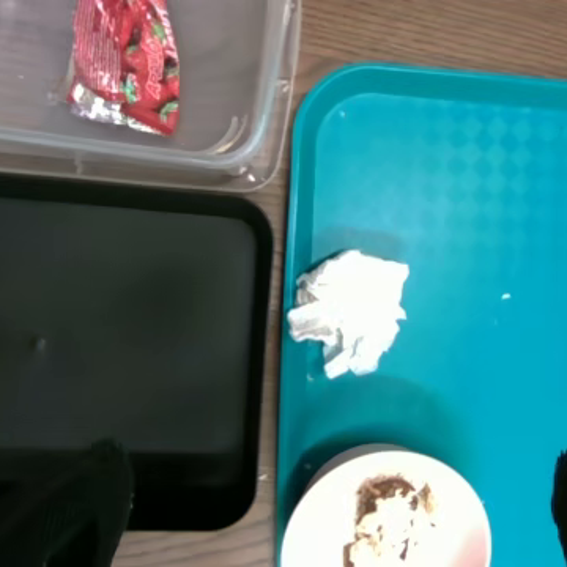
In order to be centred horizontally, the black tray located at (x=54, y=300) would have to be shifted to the right.
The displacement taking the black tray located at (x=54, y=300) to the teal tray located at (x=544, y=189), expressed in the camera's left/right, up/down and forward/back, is 30.6 centimetres right, 7.2 centimetres up and 3.6 centimetres forward.
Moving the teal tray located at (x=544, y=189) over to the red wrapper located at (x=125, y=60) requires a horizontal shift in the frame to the left.
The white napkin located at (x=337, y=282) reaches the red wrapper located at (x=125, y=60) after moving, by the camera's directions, 11.9 centimetres left, 12.5 centimetres up and 0.0 centimetres forward.
